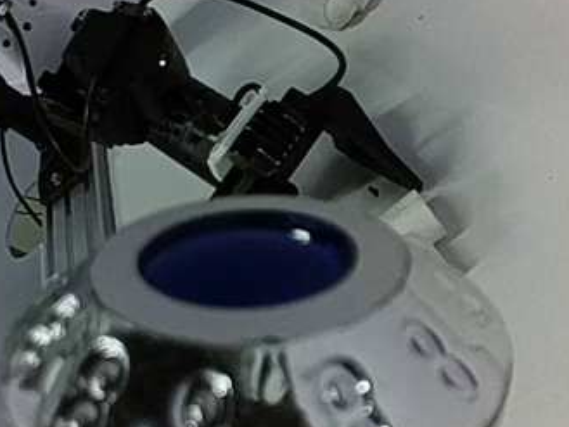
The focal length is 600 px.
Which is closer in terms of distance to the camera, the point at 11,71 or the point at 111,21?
the point at 111,21

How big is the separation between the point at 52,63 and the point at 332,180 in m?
0.22

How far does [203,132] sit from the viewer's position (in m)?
0.38

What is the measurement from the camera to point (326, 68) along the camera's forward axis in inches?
19.10

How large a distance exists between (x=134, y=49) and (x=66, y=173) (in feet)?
1.04

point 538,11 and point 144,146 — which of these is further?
point 144,146

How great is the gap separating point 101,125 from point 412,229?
21.3 cm

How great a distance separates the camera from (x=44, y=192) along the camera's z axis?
615 millimetres

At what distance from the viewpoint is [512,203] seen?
34.3 cm

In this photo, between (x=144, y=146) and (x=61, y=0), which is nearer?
(x=144, y=146)

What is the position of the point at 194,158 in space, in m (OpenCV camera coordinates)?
(-0.059, -0.036, 0.387)

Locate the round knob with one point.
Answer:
[248,370]

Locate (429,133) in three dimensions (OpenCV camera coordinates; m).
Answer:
(0.100, -0.054, 0.398)

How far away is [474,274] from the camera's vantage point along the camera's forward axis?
1.107 feet

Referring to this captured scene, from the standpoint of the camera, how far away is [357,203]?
40.8cm

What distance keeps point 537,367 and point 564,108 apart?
165 mm

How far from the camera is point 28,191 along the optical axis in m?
0.67

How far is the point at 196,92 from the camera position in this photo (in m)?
0.38
